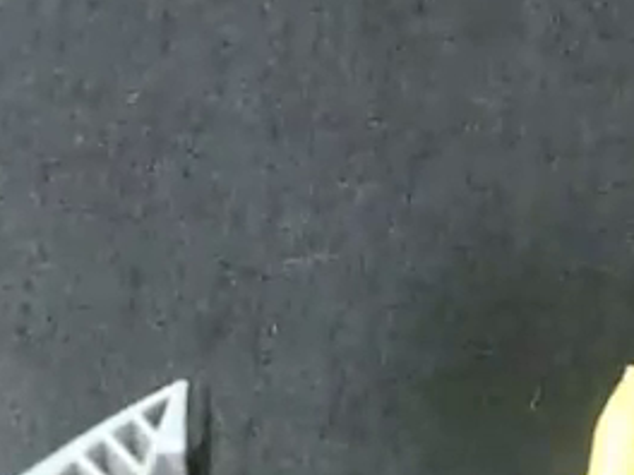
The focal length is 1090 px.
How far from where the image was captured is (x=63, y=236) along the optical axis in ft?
0.62

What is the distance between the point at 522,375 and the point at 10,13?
109 mm

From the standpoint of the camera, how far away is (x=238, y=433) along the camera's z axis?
18.5 centimetres

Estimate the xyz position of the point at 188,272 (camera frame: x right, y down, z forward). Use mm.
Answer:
(-22, 6, 187)

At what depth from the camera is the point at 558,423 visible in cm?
18.5

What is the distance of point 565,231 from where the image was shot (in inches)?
7.42

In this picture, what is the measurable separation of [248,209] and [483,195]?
0.04m

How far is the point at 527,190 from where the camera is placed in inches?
7.45

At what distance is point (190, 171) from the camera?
189 mm

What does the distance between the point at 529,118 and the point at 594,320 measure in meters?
0.04

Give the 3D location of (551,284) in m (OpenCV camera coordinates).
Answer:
(0.040, 0.008, 0.187)

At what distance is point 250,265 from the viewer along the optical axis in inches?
7.38

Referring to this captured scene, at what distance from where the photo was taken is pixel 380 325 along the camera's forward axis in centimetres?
18.7

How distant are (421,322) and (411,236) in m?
0.01

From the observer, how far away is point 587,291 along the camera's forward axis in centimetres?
18.7

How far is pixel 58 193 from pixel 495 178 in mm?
76

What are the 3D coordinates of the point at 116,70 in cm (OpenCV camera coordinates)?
(-3.5, -2.9, 19.1)
